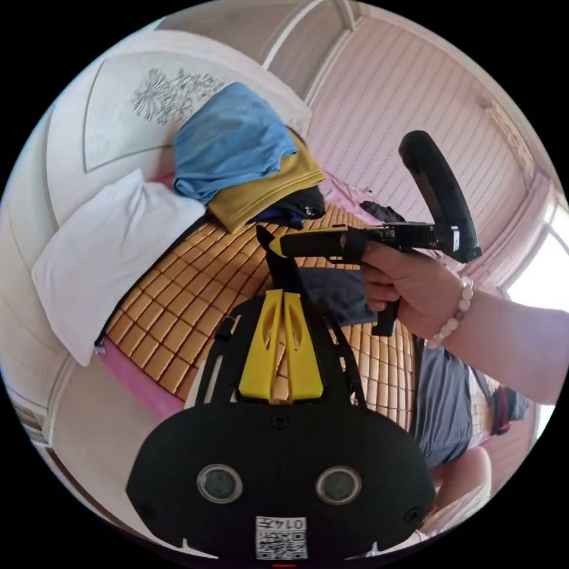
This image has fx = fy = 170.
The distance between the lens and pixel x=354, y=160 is 164.6 cm.
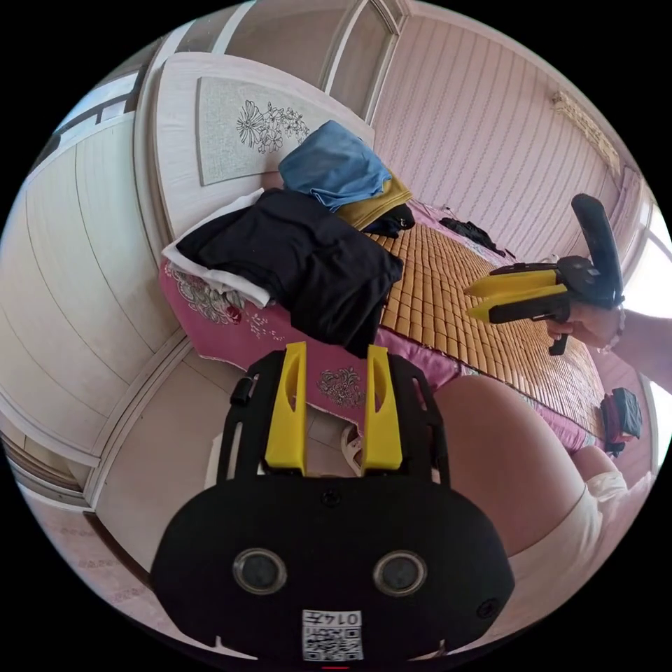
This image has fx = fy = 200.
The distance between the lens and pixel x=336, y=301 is 36.0 cm.
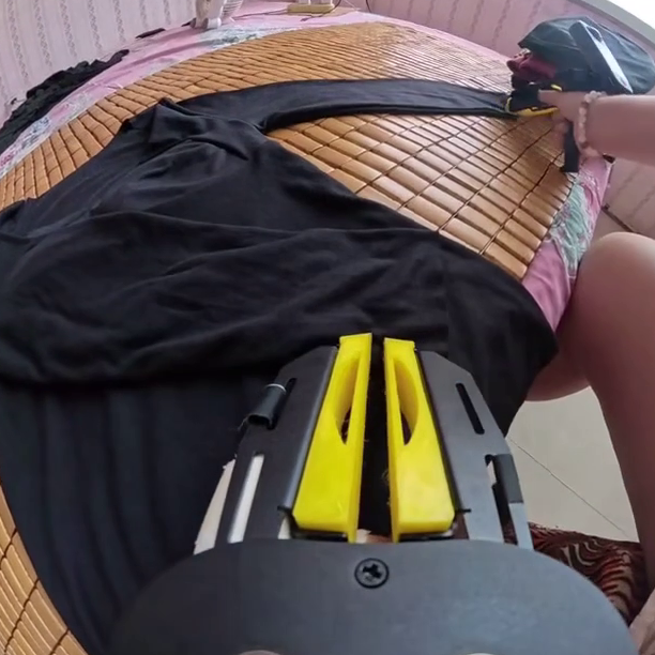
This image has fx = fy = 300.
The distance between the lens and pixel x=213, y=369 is 22.0 cm.
